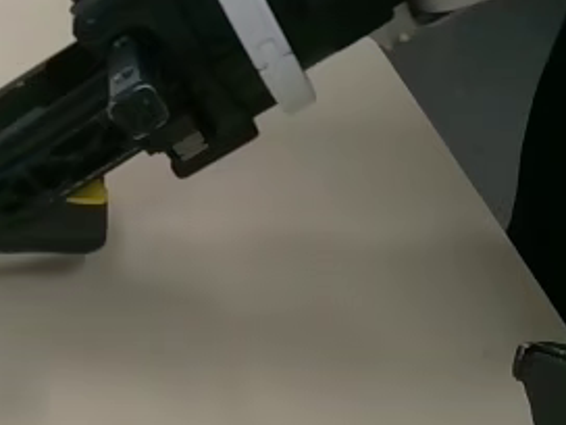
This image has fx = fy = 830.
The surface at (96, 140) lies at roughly 22 centimeters from the camera.
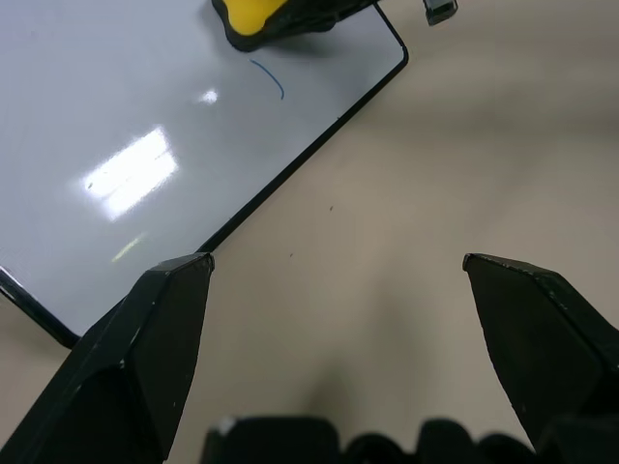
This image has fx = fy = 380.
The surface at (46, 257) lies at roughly 13 centimeters from the camera.
